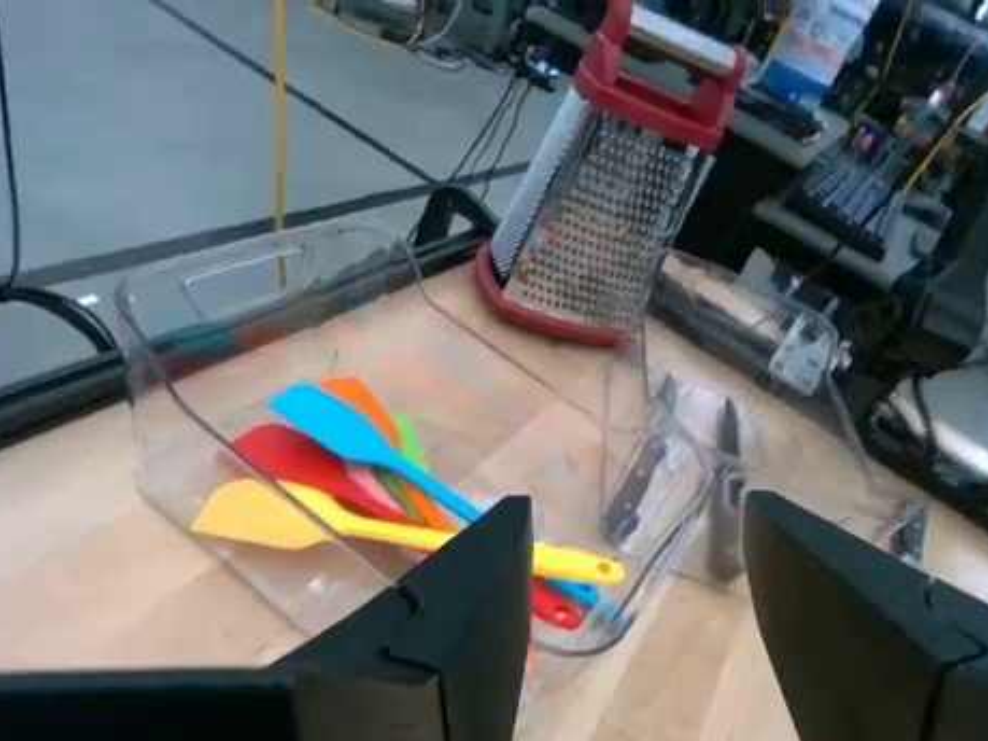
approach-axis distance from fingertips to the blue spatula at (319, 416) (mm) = 259
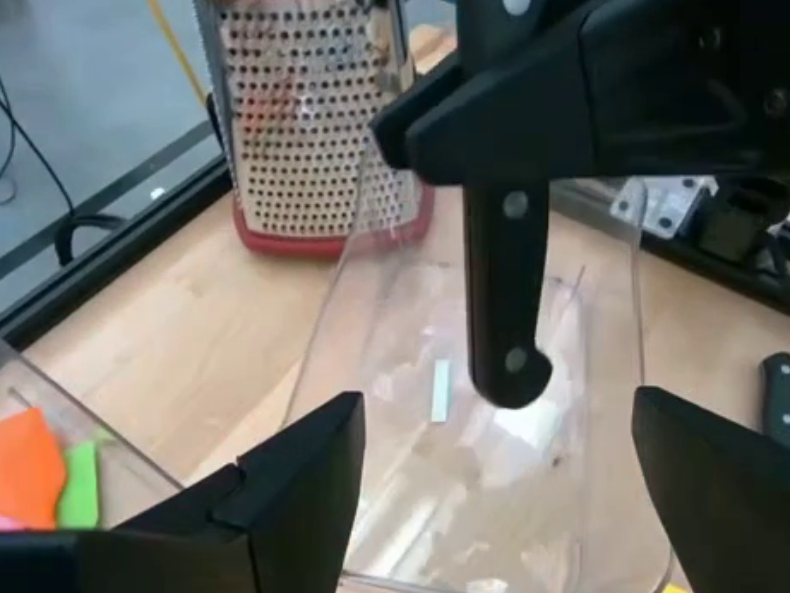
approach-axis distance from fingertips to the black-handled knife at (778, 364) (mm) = 228
